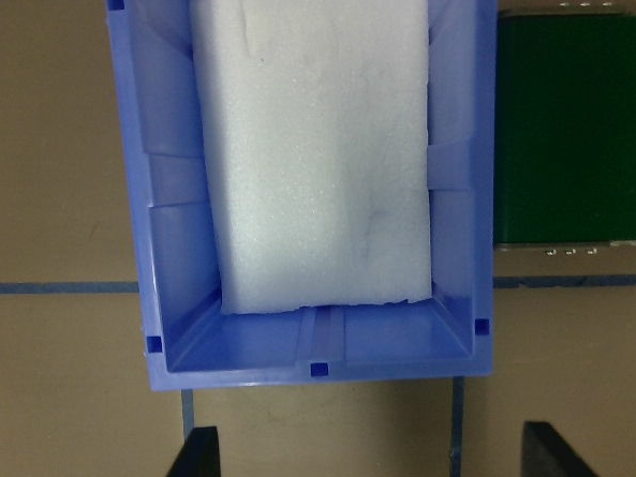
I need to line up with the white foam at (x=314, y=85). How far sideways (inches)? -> Close to 0.9 inches left.
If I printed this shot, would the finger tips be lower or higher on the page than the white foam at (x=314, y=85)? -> In the shot, the finger tips appear lower than the white foam at (x=314, y=85).
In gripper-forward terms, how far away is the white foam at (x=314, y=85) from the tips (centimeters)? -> Something like 22.6 centimeters.
